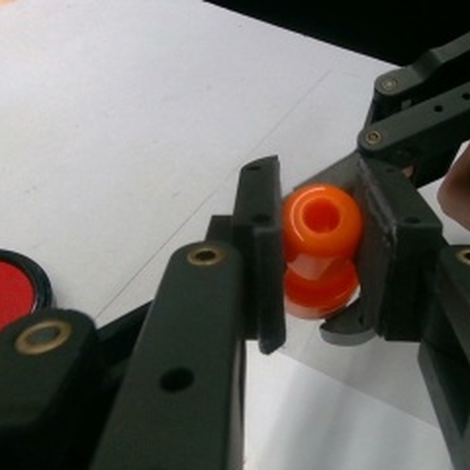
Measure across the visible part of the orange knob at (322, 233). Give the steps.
Physical size ≈ 3.2 cm
Edge pixels: (322, 185), (322, 316)
Size in the image = 316 − 185 = 131 px
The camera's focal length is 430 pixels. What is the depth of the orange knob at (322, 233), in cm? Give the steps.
Distance = focal length × physical size / size in the image = 430 × 3.2 / 131 = 10.5 cm
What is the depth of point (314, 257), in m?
0.094
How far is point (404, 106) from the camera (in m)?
0.147
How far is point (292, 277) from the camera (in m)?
0.102
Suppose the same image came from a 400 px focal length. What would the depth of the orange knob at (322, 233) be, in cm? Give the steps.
Distance = focal length × physical size / size in the image = 400 × 3.2 / 131 = 9.8 cm
